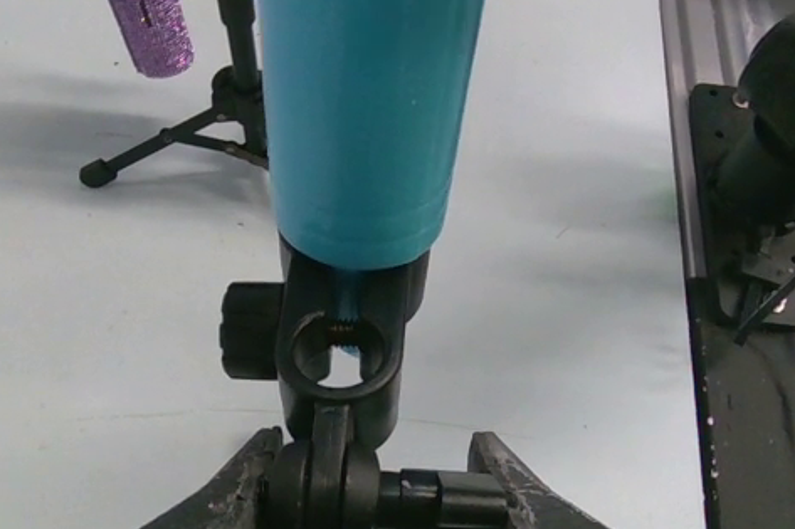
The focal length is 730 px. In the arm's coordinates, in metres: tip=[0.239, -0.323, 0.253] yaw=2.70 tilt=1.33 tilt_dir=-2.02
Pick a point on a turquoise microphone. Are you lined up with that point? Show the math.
Turquoise microphone: at (368, 104)
Where the gripper would land if it went straight down: (382, 447)
Error right in the image: about -0.004 m
Error up in the image: about 0.025 m
Image right, in the arm's axes = (cos(yaw), sin(yaw)) = (cos(2.70), sin(2.70)) = (-0.904, 0.427)
Image up, in the arm's axes = (-sin(yaw), cos(yaw)) = (-0.427, -0.904)
Move = error right * image right + error up * image up = -0.004 * (-0.904, 0.427) + 0.025 * (-0.427, -0.904) = (-0.007, -0.024) m
Target = tip + move = (0.239, -0.323) + (-0.007, -0.024) = (0.232, -0.347) m
Distance to move = sqrt((-0.007)^2 + (-0.024)^2) = 0.025 m
Lined up (within 0.02 m)? 0.025 >= 0.02, so no
